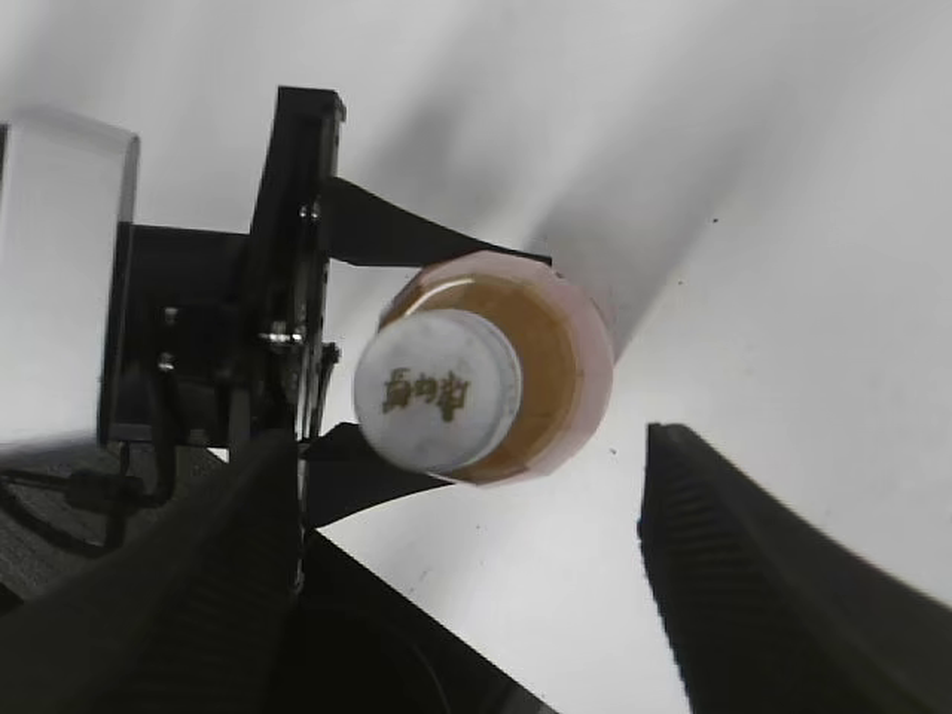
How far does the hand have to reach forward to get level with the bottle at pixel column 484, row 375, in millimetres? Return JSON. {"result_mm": 19}
